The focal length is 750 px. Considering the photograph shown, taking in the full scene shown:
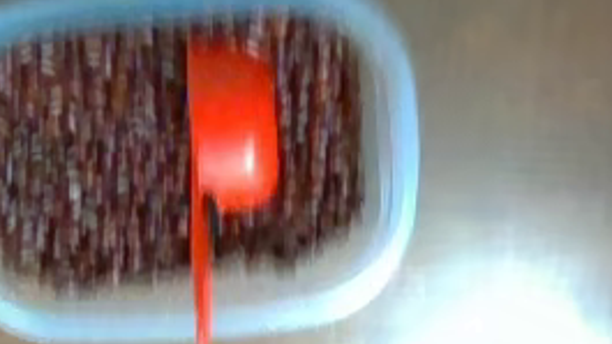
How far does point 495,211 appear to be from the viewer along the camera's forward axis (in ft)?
1.102

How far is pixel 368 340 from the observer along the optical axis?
0.346 m

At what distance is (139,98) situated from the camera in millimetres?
262

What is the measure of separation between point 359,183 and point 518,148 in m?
0.088

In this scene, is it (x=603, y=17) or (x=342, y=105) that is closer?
(x=342, y=105)

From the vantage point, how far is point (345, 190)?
27.6 centimetres

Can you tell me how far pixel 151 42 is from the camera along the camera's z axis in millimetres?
259

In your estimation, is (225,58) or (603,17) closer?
(225,58)

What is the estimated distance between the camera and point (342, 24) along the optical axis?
0.784 ft

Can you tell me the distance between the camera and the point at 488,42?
12.47 inches

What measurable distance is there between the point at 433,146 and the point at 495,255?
57mm

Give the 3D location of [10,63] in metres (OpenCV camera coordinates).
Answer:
(-0.103, -0.038, 0.250)

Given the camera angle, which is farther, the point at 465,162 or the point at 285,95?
the point at 465,162

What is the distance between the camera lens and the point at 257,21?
0.834ft

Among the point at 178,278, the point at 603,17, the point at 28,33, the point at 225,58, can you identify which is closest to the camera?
the point at 28,33

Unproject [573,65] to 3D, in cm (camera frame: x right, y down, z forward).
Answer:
(10.6, -4.3, 32.3)

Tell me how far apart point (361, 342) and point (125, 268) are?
128mm

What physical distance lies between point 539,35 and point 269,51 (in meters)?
0.122

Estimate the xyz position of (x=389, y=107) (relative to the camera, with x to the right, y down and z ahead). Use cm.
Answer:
(2.5, -2.0, 24.5)

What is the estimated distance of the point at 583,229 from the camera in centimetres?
34.2

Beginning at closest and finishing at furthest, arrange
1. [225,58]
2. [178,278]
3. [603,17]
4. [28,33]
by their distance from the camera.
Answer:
[28,33] → [225,58] → [178,278] → [603,17]

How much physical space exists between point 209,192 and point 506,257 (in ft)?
0.500

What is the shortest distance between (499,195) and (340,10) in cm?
13.5
